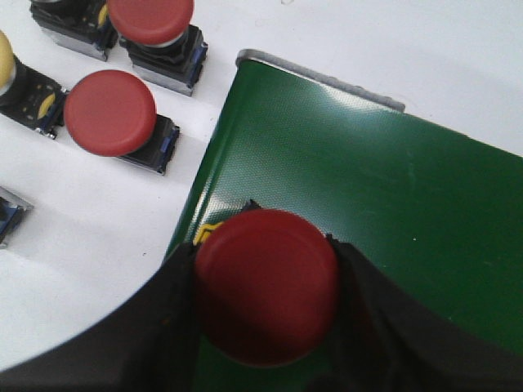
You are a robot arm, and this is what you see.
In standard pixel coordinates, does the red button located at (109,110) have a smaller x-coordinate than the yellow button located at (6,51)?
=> no
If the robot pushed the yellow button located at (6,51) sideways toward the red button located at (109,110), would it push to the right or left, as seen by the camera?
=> right
